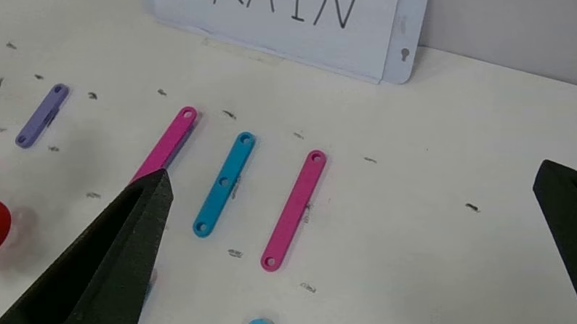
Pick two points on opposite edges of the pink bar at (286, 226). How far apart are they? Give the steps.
True size ~ 12.9 cm
Opposite edges: (267, 270), (320, 151)
Size in the image = sqrt((320 - 267)**2 + (270 - 151)**2) = 130 px
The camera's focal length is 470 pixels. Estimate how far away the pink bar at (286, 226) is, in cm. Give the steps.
Distance from the camera = focal length * true size / size in the image = 470 * 12.9 / 130 = 46.6 cm
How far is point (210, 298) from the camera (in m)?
0.428
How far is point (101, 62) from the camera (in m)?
0.567
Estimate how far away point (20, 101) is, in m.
0.558
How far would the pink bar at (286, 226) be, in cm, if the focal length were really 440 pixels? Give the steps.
Distance from the camera = focal length * true size / size in the image = 440 * 12.9 / 130 = 43.7 cm
